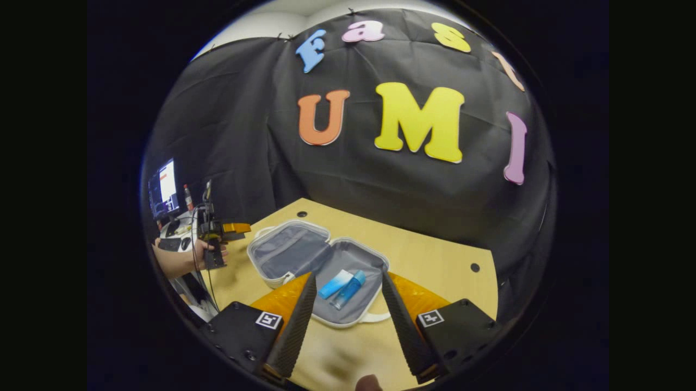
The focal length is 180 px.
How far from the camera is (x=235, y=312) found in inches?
2.76

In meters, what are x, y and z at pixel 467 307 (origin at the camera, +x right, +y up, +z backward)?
(0.071, -0.062, -0.070)

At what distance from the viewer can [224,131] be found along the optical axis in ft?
2.261

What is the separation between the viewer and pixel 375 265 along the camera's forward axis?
21.23 inches

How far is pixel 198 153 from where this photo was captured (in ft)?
2.409

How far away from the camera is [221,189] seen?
2.828 feet

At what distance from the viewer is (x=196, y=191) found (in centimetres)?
85.6

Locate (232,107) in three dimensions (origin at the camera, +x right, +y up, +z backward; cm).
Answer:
(-57.1, 60.8, -62.1)

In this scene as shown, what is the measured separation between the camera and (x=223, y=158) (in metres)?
0.767

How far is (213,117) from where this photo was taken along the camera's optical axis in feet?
2.083

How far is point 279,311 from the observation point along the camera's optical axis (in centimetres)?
8.8
